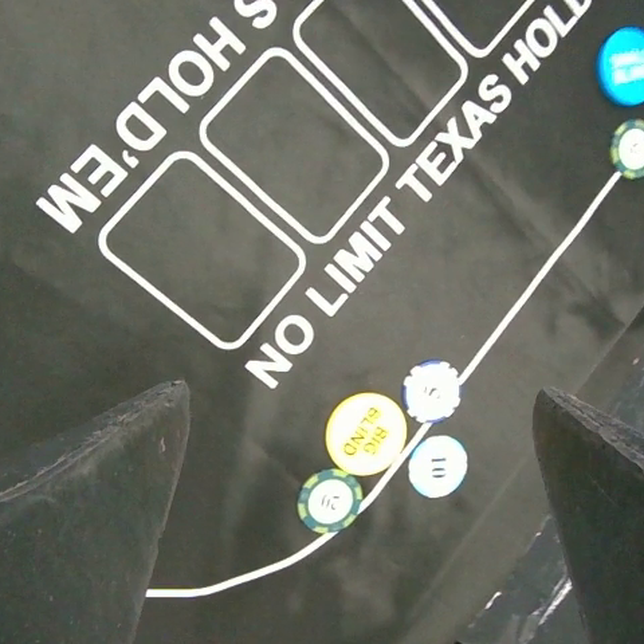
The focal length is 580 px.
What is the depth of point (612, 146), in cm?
39.9
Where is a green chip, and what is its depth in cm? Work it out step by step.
Location: (329, 503)
Edge pixels: (321, 532), (337, 470)
Size in pixels = sqrt((337 - 321)**2 + (532 - 470)**2) = 64 px
True size ~ 3.9 cm
Depth = focal length * true size / size in pixels = 580 * 3.9 / 64 = 35.3 cm
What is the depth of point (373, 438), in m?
0.357
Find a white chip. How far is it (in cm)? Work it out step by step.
Location: (431, 385)
Edge pixels: (431, 361), (431, 421)
Size in pixels = 421 - 361 = 60 px
True size ~ 3.9 cm
Depth = focal length * true size / size in pixels = 580 * 3.9 / 60 = 37.7 cm
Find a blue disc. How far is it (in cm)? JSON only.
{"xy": [628, 52], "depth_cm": 39.4}
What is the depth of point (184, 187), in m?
0.311
